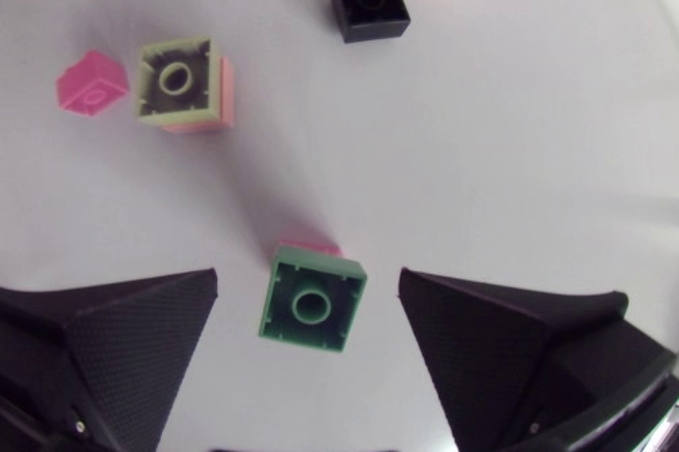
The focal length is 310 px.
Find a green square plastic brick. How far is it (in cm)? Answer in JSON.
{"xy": [316, 279], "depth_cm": 10.3}
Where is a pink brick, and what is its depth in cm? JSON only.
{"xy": [91, 84], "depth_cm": 11.7}
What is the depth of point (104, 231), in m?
0.151
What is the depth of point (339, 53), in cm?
14.6
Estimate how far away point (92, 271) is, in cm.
15.3
